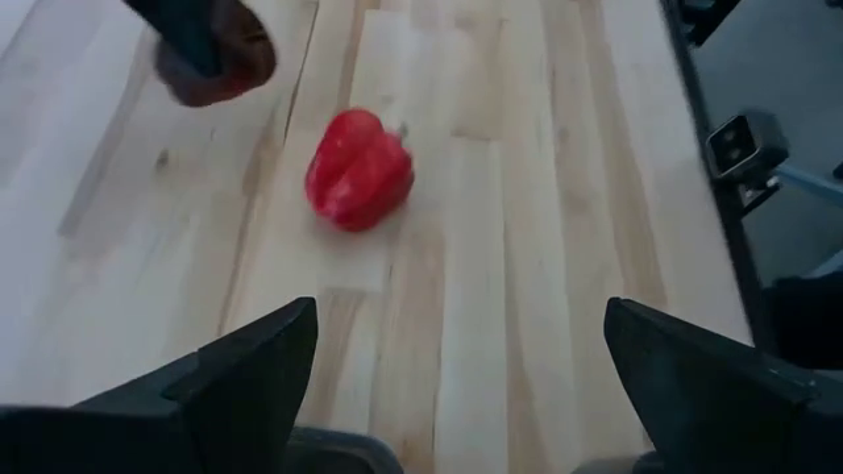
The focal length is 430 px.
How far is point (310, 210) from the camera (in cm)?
31.4
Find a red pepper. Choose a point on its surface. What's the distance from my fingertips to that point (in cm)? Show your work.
Where the fingertips would meet: at (464, 316), depth ≈ 11.0 cm
Red pepper: at (358, 179), depth ≈ 27.3 cm
Ahead = object depth - fingertip depth = 27.3 - 11.0 = 16.3 cm
Right of the fingertips ≈ -5.2 cm
Down from the fingertips ≈ -5.9 cm
Total distance = sqrt(ahead^2 + right^2 + down^2) = sqrt(16.3^2 + (-5.2)^2 + (-5.9)^2) = 18.1 cm
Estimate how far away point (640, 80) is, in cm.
41.6
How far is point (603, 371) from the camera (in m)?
0.29
